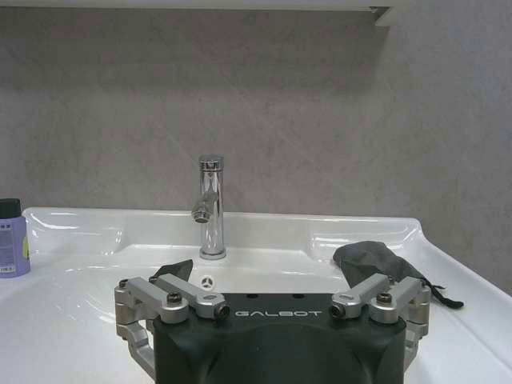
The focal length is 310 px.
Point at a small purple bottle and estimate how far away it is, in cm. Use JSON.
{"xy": [13, 238], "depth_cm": 45.9}
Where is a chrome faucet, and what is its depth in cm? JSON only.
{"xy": [211, 205], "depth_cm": 47.7}
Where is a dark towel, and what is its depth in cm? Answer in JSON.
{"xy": [374, 259], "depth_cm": 46.3}
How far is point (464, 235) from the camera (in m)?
0.608
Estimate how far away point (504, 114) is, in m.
0.563
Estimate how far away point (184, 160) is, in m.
0.603
